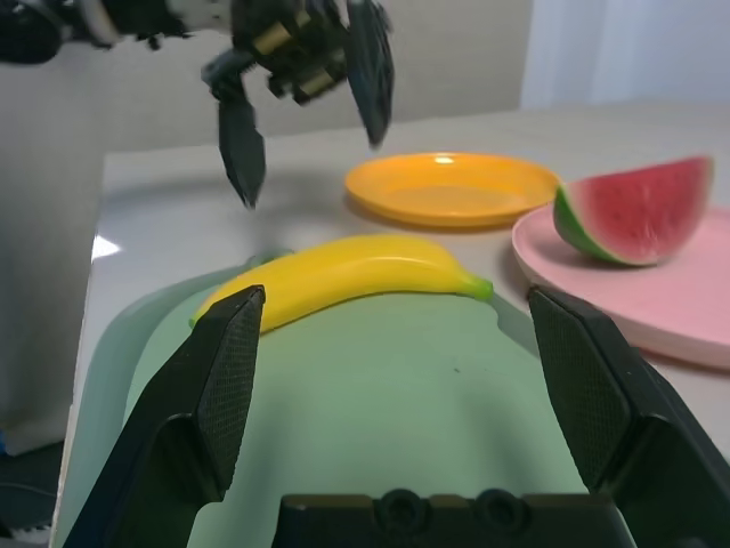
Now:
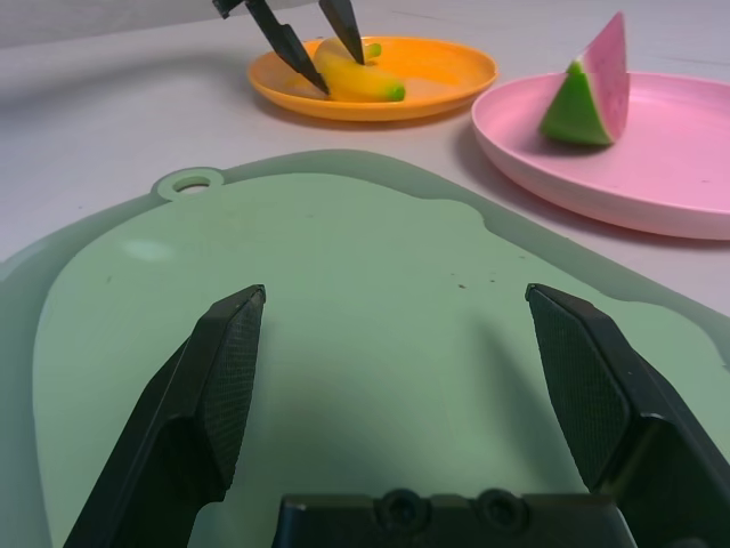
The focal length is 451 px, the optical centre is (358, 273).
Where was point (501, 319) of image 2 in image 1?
[481, 400]
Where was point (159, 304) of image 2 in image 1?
hidden
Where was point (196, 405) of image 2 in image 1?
on the gripper
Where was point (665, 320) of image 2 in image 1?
hidden
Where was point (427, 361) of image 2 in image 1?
[407, 421]
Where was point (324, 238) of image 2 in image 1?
[361, 315]
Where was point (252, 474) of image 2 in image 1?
[250, 473]
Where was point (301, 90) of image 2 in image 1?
[385, 196]
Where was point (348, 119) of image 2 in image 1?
[414, 223]
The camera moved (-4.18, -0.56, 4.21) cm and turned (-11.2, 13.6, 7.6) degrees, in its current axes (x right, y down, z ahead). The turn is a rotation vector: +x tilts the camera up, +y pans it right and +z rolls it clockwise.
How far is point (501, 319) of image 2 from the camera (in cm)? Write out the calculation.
In image 1: (481, 400)
Lens distortion: small
Without the rotation = (481, 400) rotated by (11.2, -13.6, -7.6) degrees = (378, 296)
Shift in x = 378 - 501 = -123 px
Pixels from centre = 378 - 358 = 20 px
Depth = (focal length * move right - pixels from centre * move ahead) / shift = (451 * (-4.18) - 20 * 4.21) / (-123) = (-1885.18 - 84.2) / (-123) = -1969.38 / (-123) = 16.0 cm
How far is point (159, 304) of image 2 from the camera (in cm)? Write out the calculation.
In image 1: hidden, so can't triangulate
Depth ≈ 16.5 cm
